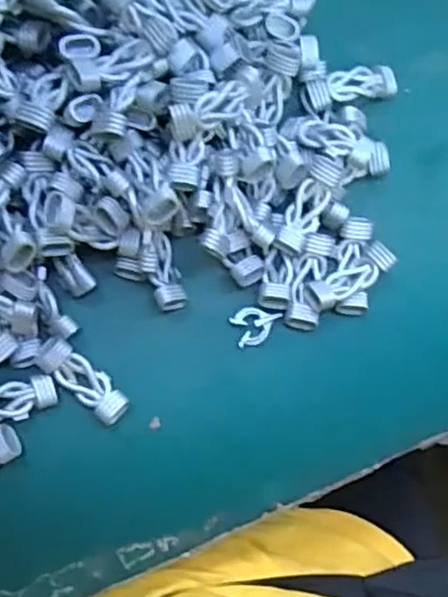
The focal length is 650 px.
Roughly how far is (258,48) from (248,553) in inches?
9.88

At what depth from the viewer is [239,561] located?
1.077 feet

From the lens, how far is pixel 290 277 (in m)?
0.306

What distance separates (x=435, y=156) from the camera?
1.068ft

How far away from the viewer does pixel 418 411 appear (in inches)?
12.06

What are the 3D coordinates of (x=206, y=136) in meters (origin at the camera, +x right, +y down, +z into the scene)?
(-0.007, -0.070, 0.286)

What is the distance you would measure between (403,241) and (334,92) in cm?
7.9

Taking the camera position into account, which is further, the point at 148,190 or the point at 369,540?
the point at 369,540

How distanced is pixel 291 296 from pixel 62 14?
5.98 inches

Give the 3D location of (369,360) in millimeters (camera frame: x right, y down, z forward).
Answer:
(70, 30, 308)

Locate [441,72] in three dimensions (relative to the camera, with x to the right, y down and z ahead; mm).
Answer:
(111, -114, 329)

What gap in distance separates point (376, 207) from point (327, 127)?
0.152 ft

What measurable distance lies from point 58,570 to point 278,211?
0.625 feet

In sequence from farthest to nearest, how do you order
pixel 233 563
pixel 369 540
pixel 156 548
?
pixel 369 540
pixel 233 563
pixel 156 548

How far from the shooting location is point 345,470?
0.986ft

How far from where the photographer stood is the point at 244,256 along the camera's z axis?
0.304m

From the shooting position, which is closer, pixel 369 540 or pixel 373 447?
pixel 373 447

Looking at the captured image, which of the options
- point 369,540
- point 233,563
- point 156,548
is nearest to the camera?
point 156,548

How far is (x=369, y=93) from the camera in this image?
315mm

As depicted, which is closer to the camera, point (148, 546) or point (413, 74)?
point (148, 546)

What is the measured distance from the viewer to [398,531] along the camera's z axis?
0.402 metres

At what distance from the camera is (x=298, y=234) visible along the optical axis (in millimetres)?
299

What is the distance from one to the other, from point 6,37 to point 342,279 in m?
0.177
